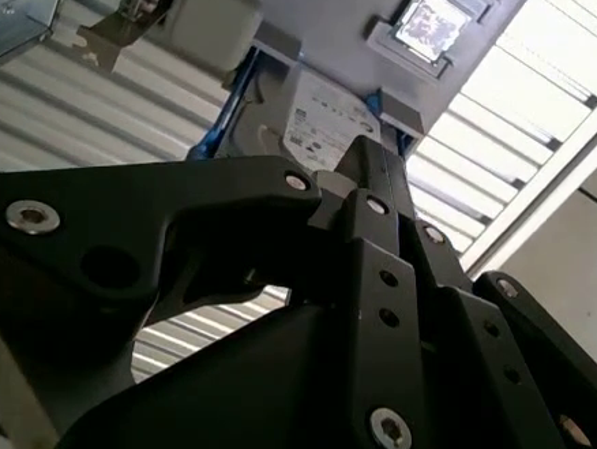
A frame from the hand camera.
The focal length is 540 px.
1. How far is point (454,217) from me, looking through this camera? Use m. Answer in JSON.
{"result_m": 0.420}
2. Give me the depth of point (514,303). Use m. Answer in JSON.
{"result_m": 0.109}
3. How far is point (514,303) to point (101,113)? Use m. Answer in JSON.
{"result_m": 0.352}
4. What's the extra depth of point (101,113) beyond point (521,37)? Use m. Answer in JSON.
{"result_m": 0.062}
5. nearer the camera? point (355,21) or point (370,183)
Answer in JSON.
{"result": "point (370,183)"}
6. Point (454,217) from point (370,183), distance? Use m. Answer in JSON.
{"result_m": 0.305}
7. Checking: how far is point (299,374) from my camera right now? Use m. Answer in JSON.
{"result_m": 0.075}
